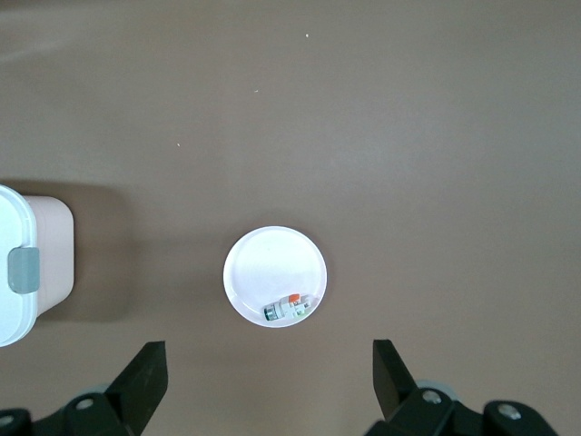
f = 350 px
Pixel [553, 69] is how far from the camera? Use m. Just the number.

0.60

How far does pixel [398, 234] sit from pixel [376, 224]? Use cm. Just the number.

4

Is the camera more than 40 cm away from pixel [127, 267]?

Yep.

